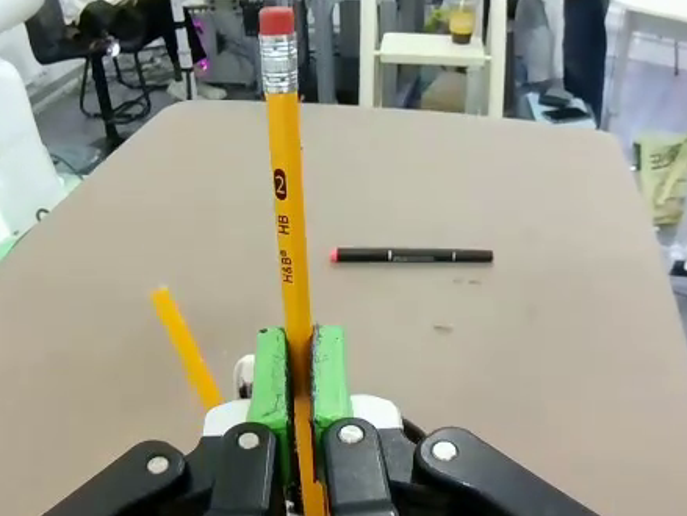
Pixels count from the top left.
What depth would a depth sensor at the camera report for point (215, 53)?
283.4 cm

What depth would a depth sensor at the camera report for point (204, 111)?
71.4 cm

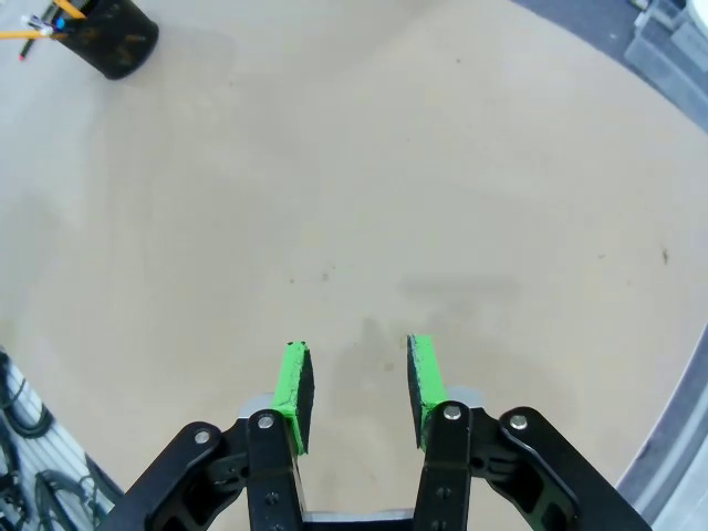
What depth would a depth sensor at the camera report for point (61, 172)?
34.4 cm

What depth would a depth sensor at the camera report for point (535, 332)?
27.3 cm

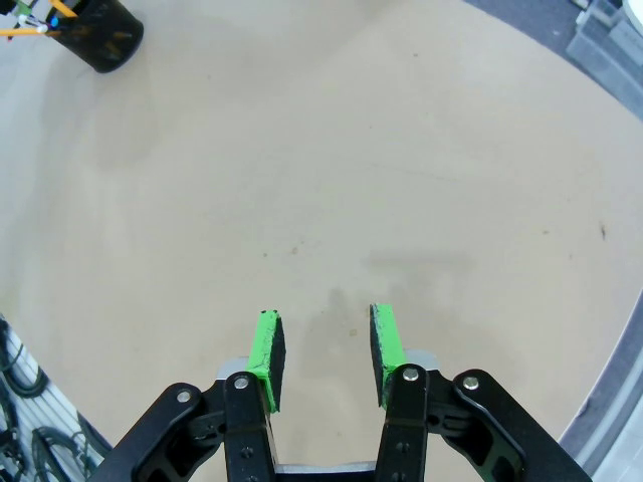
What depth would a depth sensor at the camera report for point (169, 40)?
33.2 cm

What depth would a depth sensor at the camera report for point (344, 15)?
30.6 cm

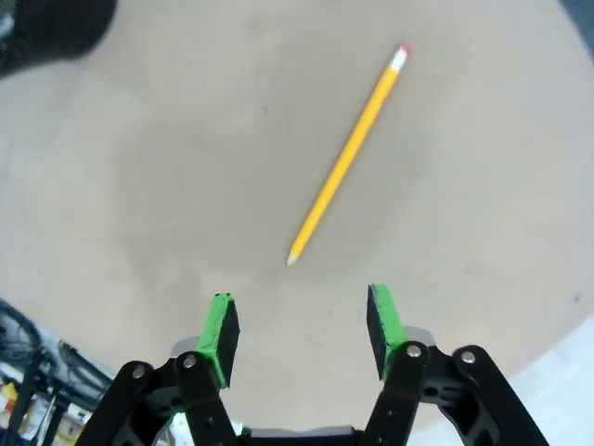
What depth would a depth sensor at the camera report for point (84, 106)?
19.7 cm

What depth would a depth sensor at the camera report for point (67, 371)?
63.0 cm

